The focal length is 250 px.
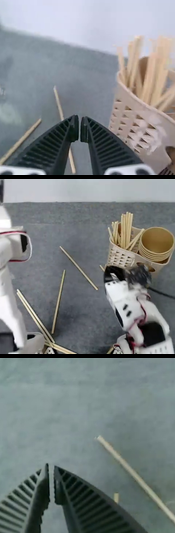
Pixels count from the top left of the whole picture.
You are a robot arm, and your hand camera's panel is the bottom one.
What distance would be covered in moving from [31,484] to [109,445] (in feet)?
0.90

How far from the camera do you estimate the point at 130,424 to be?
1.297 ft

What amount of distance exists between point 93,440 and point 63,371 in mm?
139

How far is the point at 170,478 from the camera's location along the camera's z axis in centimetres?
36.9

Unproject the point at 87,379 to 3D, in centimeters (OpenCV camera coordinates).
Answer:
(0.0, -11.4, 42.2)

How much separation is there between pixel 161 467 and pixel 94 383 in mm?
175

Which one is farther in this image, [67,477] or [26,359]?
[26,359]

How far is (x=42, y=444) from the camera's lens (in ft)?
1.23

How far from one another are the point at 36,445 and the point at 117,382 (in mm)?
175

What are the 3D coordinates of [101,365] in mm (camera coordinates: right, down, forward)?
(24, -143, 434)

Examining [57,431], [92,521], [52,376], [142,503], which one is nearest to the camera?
[92,521]

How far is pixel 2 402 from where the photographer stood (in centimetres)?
39.5

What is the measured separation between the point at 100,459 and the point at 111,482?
0.120 feet

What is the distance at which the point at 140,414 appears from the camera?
0.40 meters

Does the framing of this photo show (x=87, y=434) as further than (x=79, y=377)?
No

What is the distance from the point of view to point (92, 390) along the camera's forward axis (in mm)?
413

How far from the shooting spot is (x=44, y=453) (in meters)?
0.37

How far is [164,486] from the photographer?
14.31 inches

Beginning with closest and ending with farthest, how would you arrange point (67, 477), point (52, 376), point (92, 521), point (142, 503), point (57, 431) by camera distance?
1. point (92, 521)
2. point (67, 477)
3. point (142, 503)
4. point (57, 431)
5. point (52, 376)

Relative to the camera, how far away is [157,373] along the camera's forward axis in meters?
0.43

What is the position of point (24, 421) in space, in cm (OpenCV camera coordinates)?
(-10.0, -3.8, 38.6)

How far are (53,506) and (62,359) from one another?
257 millimetres

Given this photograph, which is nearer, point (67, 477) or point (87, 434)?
point (67, 477)
